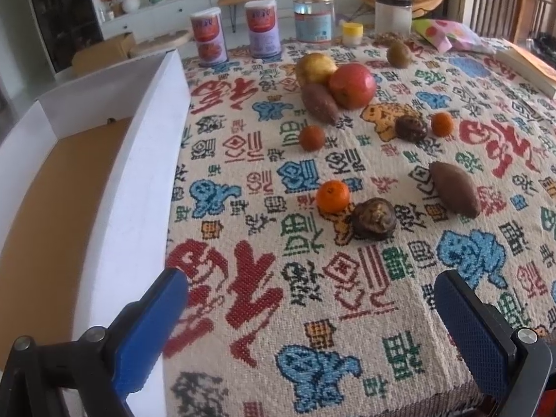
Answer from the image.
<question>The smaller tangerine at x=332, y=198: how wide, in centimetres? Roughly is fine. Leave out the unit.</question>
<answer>3</answer>
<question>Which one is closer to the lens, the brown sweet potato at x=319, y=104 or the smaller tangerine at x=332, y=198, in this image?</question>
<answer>smaller tangerine</answer>
